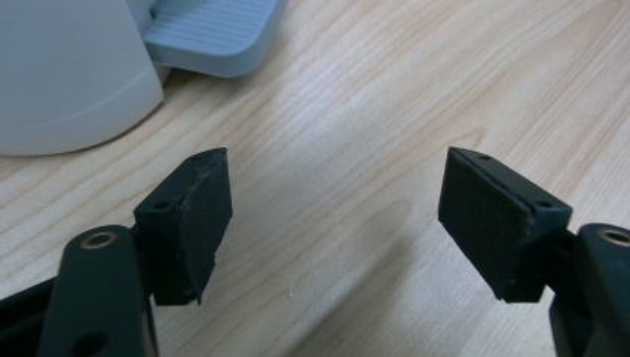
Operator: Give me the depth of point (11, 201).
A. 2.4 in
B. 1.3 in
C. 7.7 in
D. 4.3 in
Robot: D
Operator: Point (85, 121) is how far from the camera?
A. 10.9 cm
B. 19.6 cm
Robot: A
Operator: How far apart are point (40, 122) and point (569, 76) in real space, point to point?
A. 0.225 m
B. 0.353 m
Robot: A
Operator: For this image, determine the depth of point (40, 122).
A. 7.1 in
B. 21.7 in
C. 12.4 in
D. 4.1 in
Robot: D
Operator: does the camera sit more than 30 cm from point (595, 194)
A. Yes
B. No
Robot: B
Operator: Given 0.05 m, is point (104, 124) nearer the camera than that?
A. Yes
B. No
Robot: B
